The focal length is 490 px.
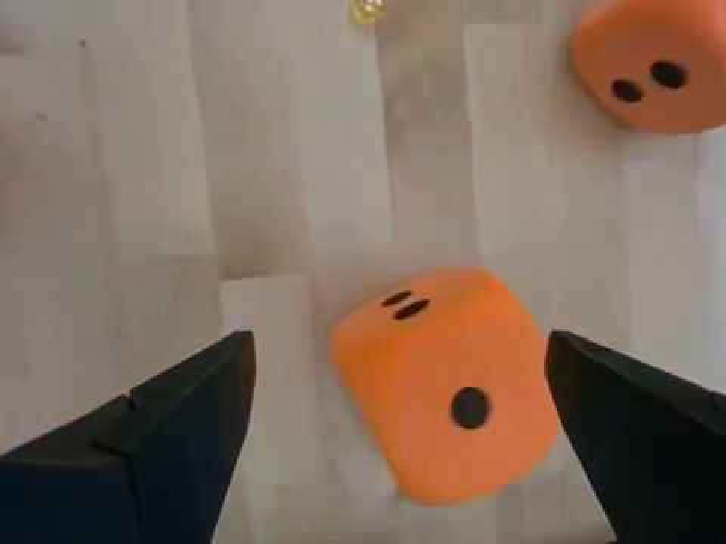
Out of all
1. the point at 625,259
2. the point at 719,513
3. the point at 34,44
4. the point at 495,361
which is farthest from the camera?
the point at 625,259

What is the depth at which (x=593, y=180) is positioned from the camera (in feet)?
0.932

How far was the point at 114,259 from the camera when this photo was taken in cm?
23.5

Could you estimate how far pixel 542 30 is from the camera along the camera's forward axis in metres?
0.269

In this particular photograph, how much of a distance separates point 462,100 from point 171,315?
0.614 feet

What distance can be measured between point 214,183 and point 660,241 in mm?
261

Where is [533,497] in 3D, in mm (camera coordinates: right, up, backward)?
(102, -135, -294)

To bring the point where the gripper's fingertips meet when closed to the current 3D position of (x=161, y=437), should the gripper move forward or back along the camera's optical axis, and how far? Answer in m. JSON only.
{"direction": "back", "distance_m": 0.043}

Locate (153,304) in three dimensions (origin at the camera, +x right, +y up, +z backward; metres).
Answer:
(-0.102, -0.016, -0.240)

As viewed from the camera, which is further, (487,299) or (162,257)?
(162,257)

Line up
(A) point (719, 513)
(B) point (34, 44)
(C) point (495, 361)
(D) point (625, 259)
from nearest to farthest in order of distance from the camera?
(A) point (719, 513)
(C) point (495, 361)
(B) point (34, 44)
(D) point (625, 259)

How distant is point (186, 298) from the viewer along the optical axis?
243 millimetres

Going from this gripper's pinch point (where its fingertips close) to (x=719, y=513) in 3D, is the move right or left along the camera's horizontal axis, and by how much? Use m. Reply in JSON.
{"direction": "right", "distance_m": 0.036}

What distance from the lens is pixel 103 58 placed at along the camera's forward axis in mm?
228

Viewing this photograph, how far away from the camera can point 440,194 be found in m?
0.266

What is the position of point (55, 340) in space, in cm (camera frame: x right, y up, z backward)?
(-14.6, -3.3, -23.2)

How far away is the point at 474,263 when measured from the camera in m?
0.273

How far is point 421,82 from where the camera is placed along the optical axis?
0.258 metres

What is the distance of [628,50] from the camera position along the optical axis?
23.4cm

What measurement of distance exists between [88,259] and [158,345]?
0.172 ft

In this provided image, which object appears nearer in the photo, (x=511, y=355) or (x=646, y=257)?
(x=511, y=355)

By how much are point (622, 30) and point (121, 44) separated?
0.771 feet

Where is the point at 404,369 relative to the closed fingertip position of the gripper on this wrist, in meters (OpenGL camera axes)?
(0.006, -0.020, -0.083)

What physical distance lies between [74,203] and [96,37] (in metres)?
0.078

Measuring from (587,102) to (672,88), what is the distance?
4.7 cm

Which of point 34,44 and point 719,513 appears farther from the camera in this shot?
point 34,44

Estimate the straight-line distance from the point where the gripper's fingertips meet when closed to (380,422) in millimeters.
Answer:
92
